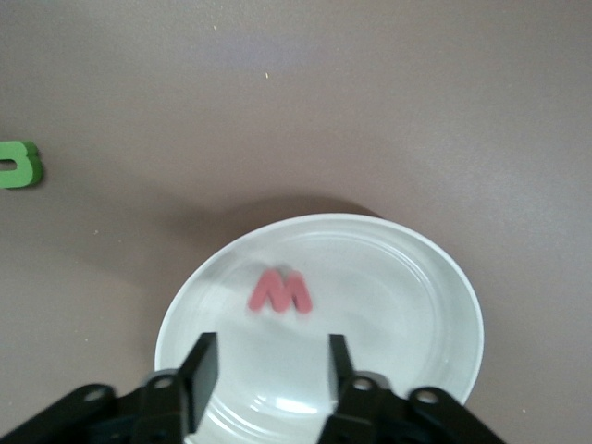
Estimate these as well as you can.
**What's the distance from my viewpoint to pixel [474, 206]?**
8.6 in

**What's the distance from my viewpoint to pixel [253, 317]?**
8.7 in

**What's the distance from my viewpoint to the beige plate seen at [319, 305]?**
8.7 in

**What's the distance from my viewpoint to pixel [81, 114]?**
7.2 in

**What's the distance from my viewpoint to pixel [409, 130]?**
7.9 in

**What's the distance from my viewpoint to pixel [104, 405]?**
4.1 in

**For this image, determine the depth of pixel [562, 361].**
10.3 in

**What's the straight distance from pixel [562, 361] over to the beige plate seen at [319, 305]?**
7.6 in

